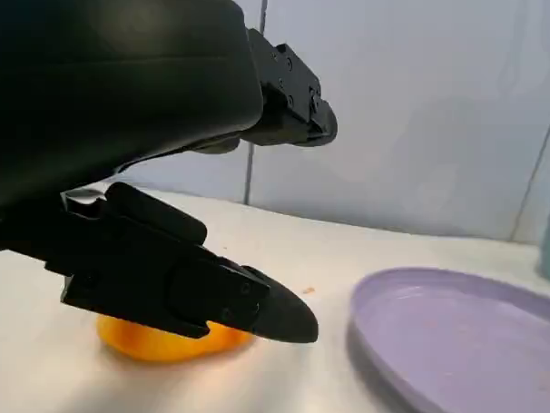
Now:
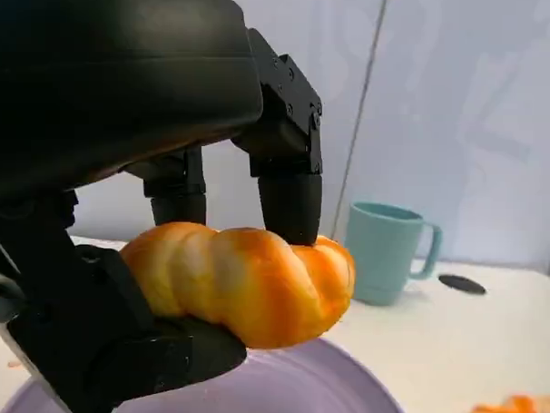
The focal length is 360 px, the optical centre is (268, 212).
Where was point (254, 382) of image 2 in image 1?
[505, 337]
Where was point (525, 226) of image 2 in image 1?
out of view
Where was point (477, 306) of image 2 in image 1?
out of view
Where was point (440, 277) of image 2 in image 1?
out of view
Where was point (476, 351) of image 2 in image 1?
out of view
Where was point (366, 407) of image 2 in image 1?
out of view
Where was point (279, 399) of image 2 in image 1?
[536, 352]
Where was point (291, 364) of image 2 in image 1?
[535, 328]
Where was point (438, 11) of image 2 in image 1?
out of view
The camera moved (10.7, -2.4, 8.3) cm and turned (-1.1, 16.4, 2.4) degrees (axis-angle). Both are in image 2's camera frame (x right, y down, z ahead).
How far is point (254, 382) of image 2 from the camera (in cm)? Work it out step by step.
Same point in image 1: (505, 337)
Lens distortion: small
Corrected for the turn = (505, 337) rotated by (1.1, -16.4, -2.4) degrees = (381, 307)
Shift in x = 381 − 254 = 127 px
Pixels from centre = 381 − 268 = 113 px
Depth = (focal length × move right − pixels from centre × move ahead) / shift = (360 × 10.7 − 113 × 8.3) / 127 = (3852 − 937.9) / 127 = 2914.1 / 127 = 22.9 cm
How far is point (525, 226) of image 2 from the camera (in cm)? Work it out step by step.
Same point in image 1: out of view, so can't triangulate
Estimated depth ≈ 55.2 cm
